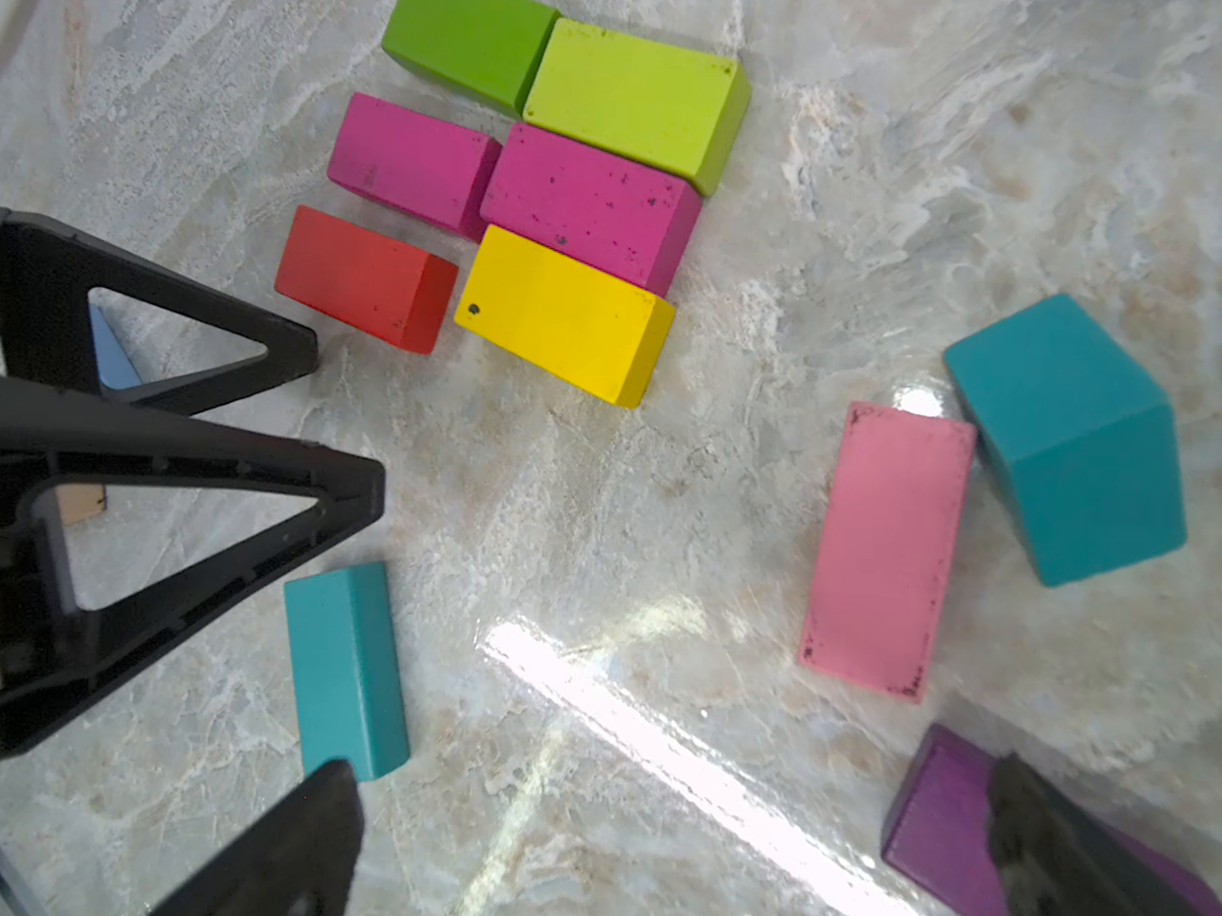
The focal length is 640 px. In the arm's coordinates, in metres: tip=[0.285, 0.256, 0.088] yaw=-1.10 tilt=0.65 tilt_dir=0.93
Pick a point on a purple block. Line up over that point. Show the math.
Purple block: at (935, 838)
Spot straight below the gripper: (782, 669)
Error right in the picture ~ 0.036 m
Error up in the picture ~ -0.028 m
Picture right, in the arm's axes = (cos(yaw), sin(yaw)) = (cos(-1.10), sin(-1.10)) = (0.454, -0.891)
Picture up, in the arm's axes = (-sin(yaw), cos(yaw)) = (0.891, 0.454)
Move = error right * picture right + error up * picture up = 0.036 * (0.454, -0.891) + (-0.028) * (0.891, 0.454) = (-0.009, -0.045) m
Target = tip + move = (0.285, 0.256) + (-0.009, -0.045) = (0.276, 0.211) m
Distance to move = sqrt((-0.009)**2 + (-0.045)**2) = 0.046 m
Lined up before the move (within 0.02 m)? 0.046 >= 0.02, so no
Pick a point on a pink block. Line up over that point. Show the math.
Pink block: at (904, 458)
Spot straight below the gripper: (782, 669)
Error right in the picture ~ 0.032 m
Error up in the picture ~ 0.051 m
Picture right, in the arm's axes = (cos(yaw), sin(yaw)) = (cos(-1.10), sin(-1.10)) = (0.454, -0.891)
Picture up, in the arm's axes = (-sin(yaw), cos(yaw)) = (0.891, 0.454)
Move = error right * picture right + error up * picture up = 0.032 * (0.454, -0.891) + 0.051 * (0.891, 0.454) = (0.060, -0.005) m
Target = tip + move = (0.285, 0.256) + (0.060, -0.005) = (0.345, 0.251) m
Distance to move = sqrt(0.060**2 + (-0.005)**2) = 0.060 m
Lined up before the move (within 0.02 m)? 0.060 >= 0.02, so no
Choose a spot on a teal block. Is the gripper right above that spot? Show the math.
Teal block: at (1068, 407)
Spot straight below the gripper: (782, 669)
Error right in the picture ~ 0.064 m
Error up in the picture ~ 0.059 m
Picture right, in the arm's axes = (cos(yaw), sin(yaw)) = (cos(-1.10), sin(-1.10)) = (0.454, -0.891)
Picture up, in the arm's axes = (-sin(yaw), cos(yaw)) = (0.891, 0.454)
Move = error right * picture right + error up * picture up = 0.064 * (0.454, -0.891) + 0.059 * (0.891, 0.454) = (0.082, -0.030) m
Target = tip + move = (0.285, 0.256) + (0.082, -0.030) = (0.367, 0.226) m
Distance to move = sqrt(0.082**2 + (-0.030)**2) = 0.087 m
Lined up (within 0.02 m)? 0.087 >= 0.02, so no
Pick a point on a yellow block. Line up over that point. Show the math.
Yellow block: at (543, 303)
Spot straight below the gripper: (782, 669)
Error right in the picture ~ -0.065 m
Error up in the picture ~ 0.093 m
Picture right, in the arm's axes = (cos(yaw), sin(yaw)) = (cos(-1.10), sin(-1.10)) = (0.454, -0.891)
Picture up, in the arm's axes = (-sin(yaw), cos(yaw)) = (0.891, 0.454)
Move = error right * picture right + error up * picture up = -0.065 * (0.454, -0.891) + 0.093 * (0.891, 0.454) = (0.053, 0.100) m
Target = tip + move = (0.285, 0.256) + (0.053, 0.100) = (0.338, 0.356) m
Distance to move = sqrt(0.053**2 + 0.100**2) = 0.113 m
Lined up before the move (within 0.02 m)? 0.113 >= 0.02, so no
